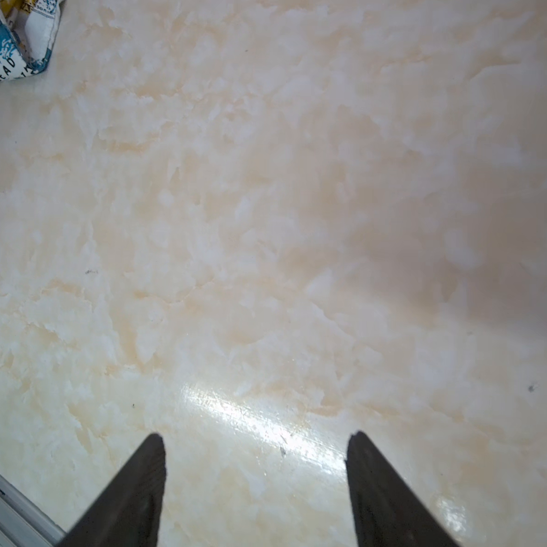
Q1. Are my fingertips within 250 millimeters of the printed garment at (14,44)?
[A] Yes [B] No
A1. B

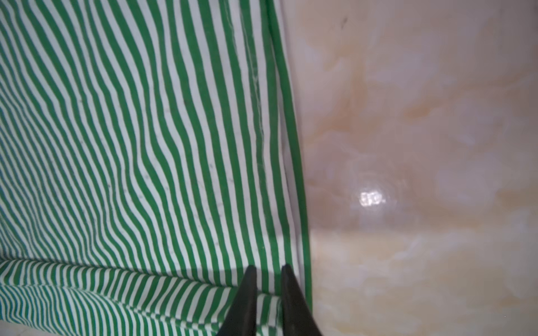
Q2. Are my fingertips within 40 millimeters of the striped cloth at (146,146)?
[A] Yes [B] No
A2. B

